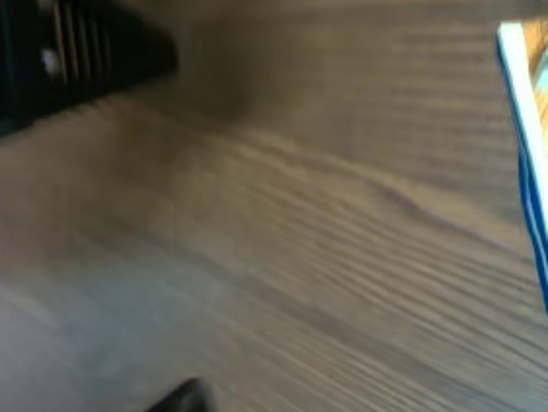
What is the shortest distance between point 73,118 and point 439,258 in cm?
26.7

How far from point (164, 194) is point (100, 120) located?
0.236ft

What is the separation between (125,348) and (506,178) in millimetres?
269

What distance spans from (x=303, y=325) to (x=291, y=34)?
0.136 metres

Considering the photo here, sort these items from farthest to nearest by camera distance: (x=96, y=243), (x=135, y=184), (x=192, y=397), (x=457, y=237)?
1. (x=96, y=243)
2. (x=135, y=184)
3. (x=457, y=237)
4. (x=192, y=397)

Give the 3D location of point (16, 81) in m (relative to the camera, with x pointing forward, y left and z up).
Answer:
(0.201, 0.075, 0.037)

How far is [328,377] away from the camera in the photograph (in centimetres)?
29.8

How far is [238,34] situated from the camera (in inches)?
12.43

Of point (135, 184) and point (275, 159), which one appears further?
point (135, 184)

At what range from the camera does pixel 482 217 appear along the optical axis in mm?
235

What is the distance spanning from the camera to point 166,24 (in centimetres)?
35.2

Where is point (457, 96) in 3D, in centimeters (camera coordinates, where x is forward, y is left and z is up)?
(23.7, -7.1, 4.3)

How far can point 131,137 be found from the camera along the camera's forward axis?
38.3 cm

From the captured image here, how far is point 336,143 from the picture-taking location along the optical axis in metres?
0.280

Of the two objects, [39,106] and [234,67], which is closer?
[39,106]

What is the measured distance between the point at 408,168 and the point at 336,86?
2.00 inches

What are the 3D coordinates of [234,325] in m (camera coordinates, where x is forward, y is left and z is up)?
(0.338, 0.018, -0.061)

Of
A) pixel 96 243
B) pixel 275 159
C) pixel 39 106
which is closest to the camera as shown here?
pixel 39 106

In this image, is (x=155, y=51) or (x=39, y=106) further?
(x=155, y=51)

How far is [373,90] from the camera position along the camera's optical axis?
0.866 ft

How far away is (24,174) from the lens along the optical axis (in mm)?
471

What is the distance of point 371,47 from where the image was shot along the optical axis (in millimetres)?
262

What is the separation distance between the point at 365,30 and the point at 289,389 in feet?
0.574
